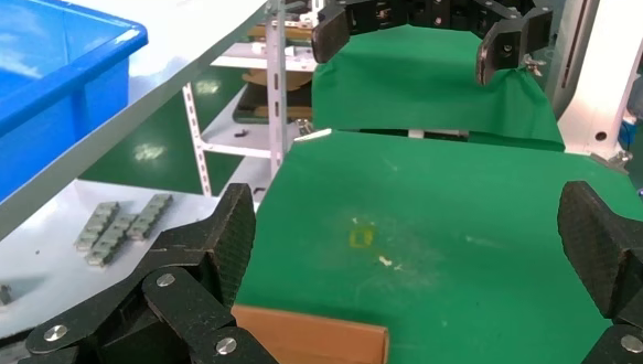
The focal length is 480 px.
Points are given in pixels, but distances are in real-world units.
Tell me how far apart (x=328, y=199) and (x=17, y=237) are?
1.738ft

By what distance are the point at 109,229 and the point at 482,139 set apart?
101.6 cm

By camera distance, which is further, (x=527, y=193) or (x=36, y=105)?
(x=527, y=193)

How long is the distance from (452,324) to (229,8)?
1.591 feet

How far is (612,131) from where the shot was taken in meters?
1.934

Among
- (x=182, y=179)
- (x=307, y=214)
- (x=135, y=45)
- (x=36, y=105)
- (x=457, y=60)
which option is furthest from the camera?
(x=182, y=179)

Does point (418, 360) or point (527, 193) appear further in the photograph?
point (527, 193)

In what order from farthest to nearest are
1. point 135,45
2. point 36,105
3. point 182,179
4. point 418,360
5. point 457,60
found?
point 182,179
point 457,60
point 418,360
point 135,45
point 36,105

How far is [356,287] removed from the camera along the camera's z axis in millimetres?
598

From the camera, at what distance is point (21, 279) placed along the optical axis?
0.782 m

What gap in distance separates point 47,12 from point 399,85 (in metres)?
1.050

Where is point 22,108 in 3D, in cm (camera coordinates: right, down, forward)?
(-17.1, -4.3, 29.3)

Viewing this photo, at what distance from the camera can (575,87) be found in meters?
1.746

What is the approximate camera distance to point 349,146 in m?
0.864

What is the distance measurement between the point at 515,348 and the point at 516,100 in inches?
36.30

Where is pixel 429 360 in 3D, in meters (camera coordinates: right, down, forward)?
(0.117, 0.192, 0.514)

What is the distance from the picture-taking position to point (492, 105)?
130.7cm

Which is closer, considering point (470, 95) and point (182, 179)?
point (470, 95)

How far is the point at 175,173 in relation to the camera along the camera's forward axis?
2.286 metres

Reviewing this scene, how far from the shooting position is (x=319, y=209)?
2.373 ft

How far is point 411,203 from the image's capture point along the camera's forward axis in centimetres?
72.7

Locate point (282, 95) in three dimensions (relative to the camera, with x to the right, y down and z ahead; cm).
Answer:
(-6.3, -14.5, 81.0)

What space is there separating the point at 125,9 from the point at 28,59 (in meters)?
0.166
